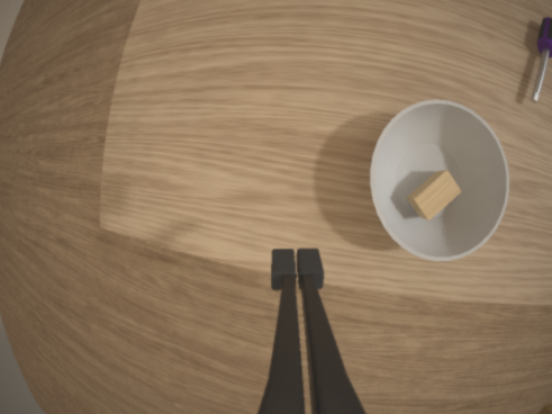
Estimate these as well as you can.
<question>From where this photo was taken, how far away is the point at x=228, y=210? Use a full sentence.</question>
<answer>The point at x=228, y=210 sits 9.7 inches from the camera.</answer>
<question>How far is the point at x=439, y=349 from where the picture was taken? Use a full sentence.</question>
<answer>The distance between the lens and the point at x=439, y=349 is 31.7 inches.</answer>
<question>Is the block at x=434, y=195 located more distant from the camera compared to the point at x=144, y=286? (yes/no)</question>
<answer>No</answer>
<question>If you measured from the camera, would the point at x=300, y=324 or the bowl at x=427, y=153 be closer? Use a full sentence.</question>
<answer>For the point at x=300, y=324 versus the bowl at x=427, y=153, closer to the camera is the bowl at x=427, y=153.</answer>
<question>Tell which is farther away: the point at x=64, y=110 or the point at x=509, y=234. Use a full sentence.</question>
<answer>Of the pair the point at x=64, y=110 and the point at x=509, y=234, the one farther out is the point at x=64, y=110.</answer>
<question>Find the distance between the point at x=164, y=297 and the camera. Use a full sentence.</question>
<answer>The depth of the point at x=164, y=297 is 42.4 inches.</answer>
